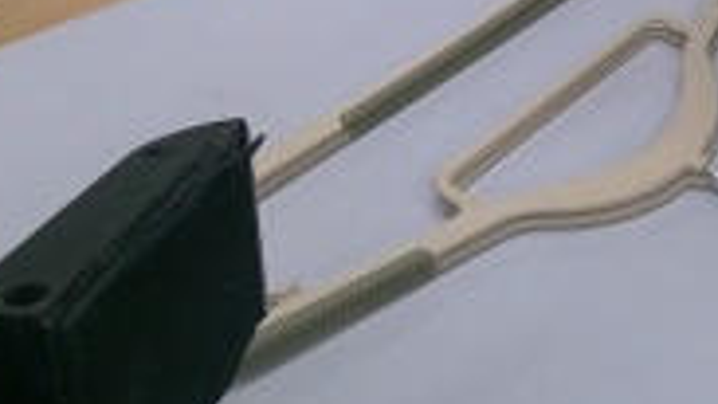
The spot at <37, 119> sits 38.0cm from the camera.
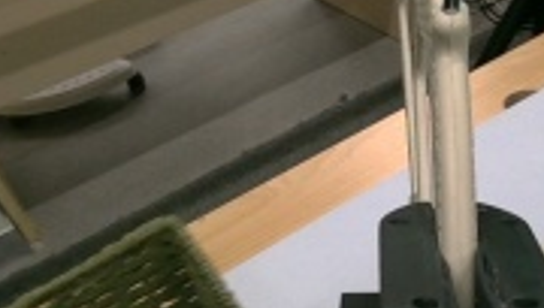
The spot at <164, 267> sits 38.1cm from the camera.
